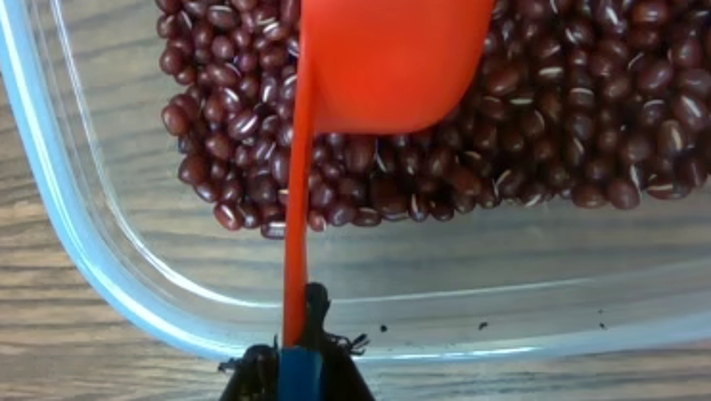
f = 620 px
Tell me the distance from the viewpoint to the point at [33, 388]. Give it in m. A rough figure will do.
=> about 0.22 m
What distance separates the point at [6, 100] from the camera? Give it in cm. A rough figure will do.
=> about 19 cm
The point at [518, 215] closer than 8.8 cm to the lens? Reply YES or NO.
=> NO
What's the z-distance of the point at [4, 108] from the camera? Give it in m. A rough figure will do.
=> about 0.19 m
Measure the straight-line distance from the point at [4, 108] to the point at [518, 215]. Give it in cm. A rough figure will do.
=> about 16 cm
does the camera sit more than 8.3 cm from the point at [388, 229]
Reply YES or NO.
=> YES
